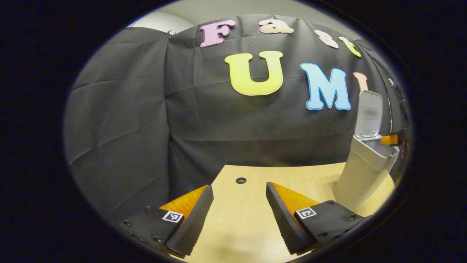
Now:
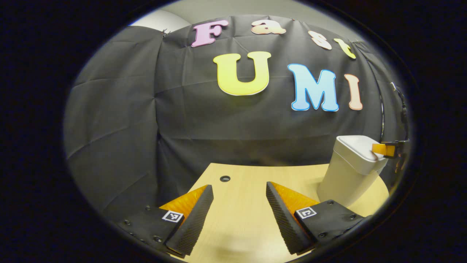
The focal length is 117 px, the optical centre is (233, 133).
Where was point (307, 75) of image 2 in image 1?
[319, 74]
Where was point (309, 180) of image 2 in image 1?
[325, 179]
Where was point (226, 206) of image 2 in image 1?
[243, 209]
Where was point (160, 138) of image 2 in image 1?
[172, 141]
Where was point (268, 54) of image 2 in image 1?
[280, 54]
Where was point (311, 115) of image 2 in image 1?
[325, 114]
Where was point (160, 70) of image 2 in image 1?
[169, 71]
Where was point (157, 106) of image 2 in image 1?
[167, 108]
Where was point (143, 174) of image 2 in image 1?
[154, 177]
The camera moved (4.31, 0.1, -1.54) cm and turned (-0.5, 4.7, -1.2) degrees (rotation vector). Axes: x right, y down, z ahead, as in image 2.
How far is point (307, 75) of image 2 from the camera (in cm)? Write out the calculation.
Match in image 1: (319, 74)
Lens distortion: too large to triangulate
Depth ≈ 63.3 cm
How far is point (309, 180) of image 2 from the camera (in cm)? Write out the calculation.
Match in image 1: (325, 179)
Lens distortion: too large to triangulate
Depth ≈ 57.7 cm
